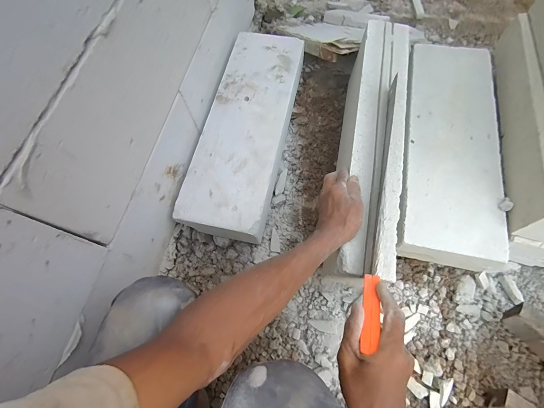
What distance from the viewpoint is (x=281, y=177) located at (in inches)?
28.46

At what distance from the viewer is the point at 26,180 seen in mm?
303

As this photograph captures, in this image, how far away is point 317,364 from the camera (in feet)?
1.903

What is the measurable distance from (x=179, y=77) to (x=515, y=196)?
0.753 metres

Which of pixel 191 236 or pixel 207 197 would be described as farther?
pixel 191 236

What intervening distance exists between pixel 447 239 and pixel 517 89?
1.440 feet

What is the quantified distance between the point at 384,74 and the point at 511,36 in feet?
1.489

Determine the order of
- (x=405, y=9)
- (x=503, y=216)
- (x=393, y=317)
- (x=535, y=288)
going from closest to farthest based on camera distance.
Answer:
(x=393, y=317) → (x=503, y=216) → (x=535, y=288) → (x=405, y=9)

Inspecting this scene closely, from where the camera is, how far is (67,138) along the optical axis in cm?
34.3

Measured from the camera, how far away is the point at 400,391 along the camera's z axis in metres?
0.296

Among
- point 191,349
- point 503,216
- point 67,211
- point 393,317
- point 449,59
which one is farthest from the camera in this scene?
point 449,59

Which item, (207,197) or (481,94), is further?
(481,94)

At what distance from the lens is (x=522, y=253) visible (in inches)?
22.82

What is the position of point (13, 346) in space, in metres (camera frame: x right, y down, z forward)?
(-0.318, 0.175, 0.329)

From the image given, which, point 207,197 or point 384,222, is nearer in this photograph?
point 384,222

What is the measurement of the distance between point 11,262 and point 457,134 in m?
0.847

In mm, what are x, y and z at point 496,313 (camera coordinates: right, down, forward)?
(509, 247, 605)

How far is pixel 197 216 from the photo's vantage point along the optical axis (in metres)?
0.602

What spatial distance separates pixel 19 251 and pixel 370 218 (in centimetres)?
50.3

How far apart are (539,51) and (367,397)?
83.6 cm

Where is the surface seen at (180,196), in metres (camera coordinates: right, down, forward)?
(-0.212, -0.017, 0.620)

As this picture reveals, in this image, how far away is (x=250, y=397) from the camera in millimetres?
264

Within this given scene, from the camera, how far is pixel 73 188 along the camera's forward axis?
36.4 centimetres
